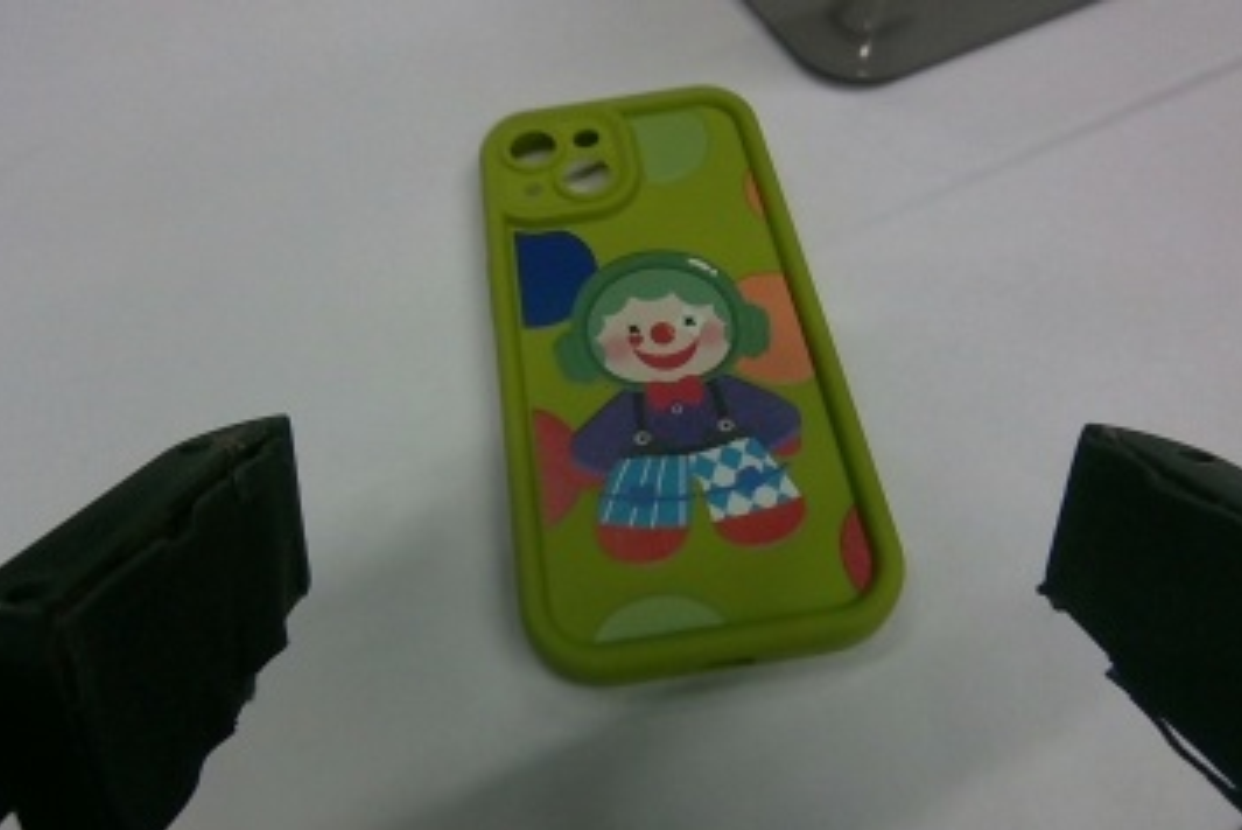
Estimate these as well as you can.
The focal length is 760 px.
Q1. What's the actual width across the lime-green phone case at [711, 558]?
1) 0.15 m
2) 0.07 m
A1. 2

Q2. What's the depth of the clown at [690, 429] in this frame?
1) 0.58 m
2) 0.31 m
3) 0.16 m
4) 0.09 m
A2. 3

